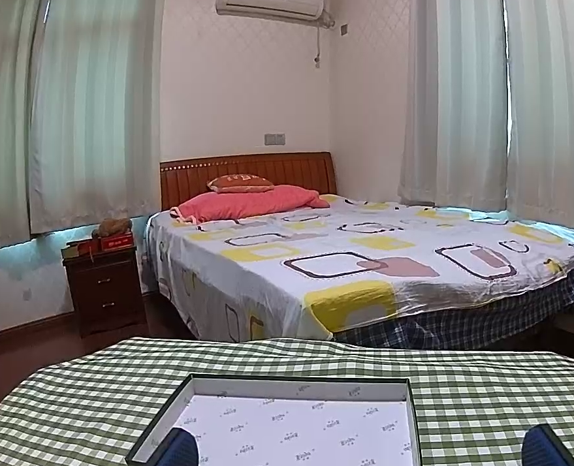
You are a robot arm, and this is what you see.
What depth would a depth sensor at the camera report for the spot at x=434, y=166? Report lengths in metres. 2.20 m
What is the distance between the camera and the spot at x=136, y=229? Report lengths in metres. 2.55 m
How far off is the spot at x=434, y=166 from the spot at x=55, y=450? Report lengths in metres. 2.23 m
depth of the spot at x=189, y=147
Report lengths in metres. 2.77 m
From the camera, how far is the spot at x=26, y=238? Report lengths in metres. 2.15 m
